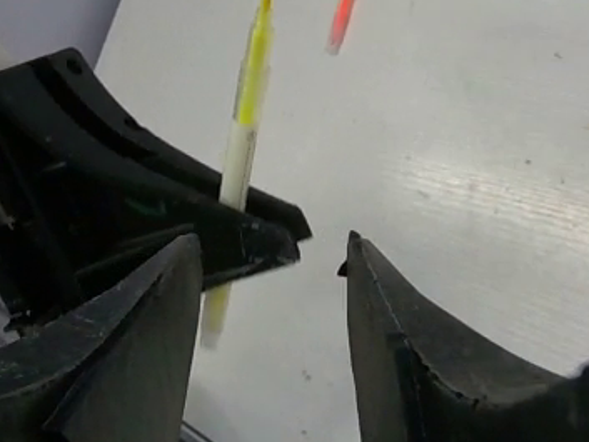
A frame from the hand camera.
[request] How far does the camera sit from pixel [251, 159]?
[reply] It's about 23 cm away.
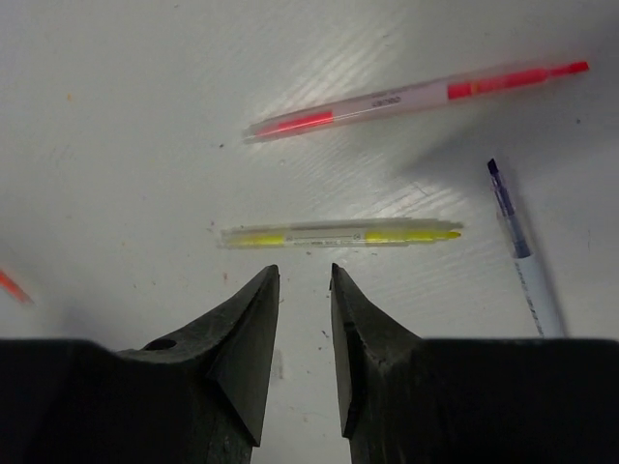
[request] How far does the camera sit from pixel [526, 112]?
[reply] It's about 14 cm away.
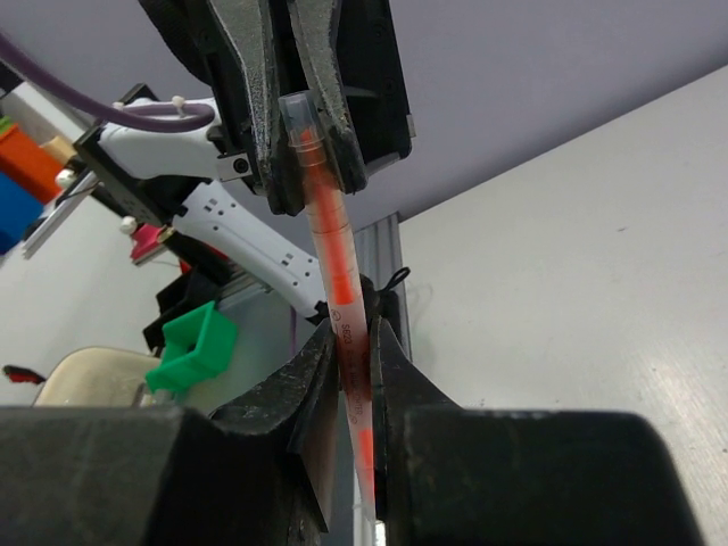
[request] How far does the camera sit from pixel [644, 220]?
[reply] It's about 55 cm away.
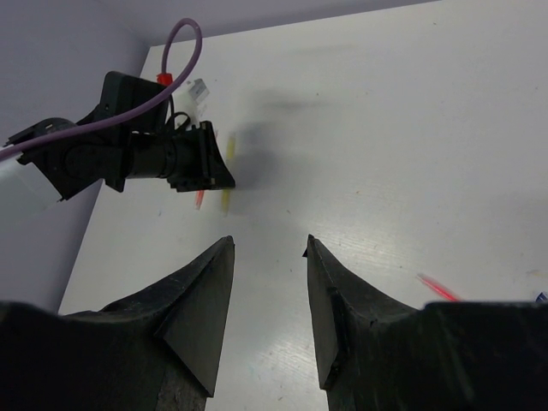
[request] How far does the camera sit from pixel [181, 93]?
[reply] It's about 47 cm away.
